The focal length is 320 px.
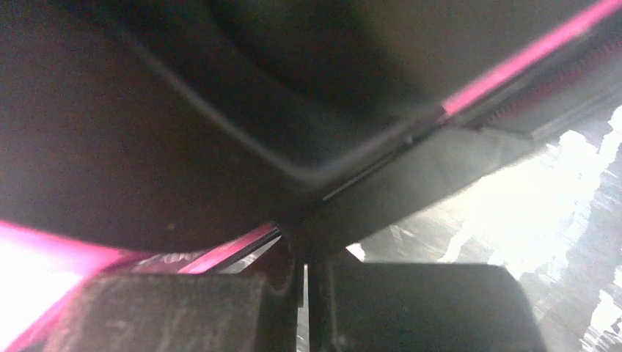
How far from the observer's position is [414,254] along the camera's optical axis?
220 millimetres

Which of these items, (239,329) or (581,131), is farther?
(581,131)

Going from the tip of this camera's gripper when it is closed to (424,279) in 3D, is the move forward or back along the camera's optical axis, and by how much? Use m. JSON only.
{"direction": "back", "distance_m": 0.116}

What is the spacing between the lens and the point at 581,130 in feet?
0.637

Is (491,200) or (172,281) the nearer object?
(172,281)

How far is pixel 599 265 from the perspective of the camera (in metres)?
0.195

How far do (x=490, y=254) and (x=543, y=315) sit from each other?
0.050m

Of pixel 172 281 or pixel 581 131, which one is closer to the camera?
pixel 172 281

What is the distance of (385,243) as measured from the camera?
224 millimetres

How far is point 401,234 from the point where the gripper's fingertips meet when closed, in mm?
99

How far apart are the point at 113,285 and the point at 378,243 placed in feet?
0.679

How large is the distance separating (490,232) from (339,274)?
208mm

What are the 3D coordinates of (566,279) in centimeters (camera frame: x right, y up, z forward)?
(16.2, -6.3, 19.9)

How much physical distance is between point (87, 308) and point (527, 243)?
23.8 cm

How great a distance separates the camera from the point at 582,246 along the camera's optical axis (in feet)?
0.645

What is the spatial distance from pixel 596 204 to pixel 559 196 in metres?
0.021

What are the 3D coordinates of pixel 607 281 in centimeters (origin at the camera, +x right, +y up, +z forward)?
(18.3, -6.3, 19.4)

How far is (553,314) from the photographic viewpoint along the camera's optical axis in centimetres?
20.2

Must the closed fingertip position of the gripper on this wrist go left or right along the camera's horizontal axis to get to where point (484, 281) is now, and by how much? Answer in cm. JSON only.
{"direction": "right", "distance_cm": 2.0}

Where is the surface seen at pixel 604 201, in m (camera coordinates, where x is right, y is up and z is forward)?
(0.180, -0.014, 0.193)

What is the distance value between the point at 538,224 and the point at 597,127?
6.8 centimetres

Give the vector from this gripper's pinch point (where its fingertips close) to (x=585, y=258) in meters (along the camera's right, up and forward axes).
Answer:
(0.173, -0.030, 0.047)

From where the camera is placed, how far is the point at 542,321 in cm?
20.3

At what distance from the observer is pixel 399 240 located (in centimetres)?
22.2

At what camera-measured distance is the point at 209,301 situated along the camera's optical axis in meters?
0.032
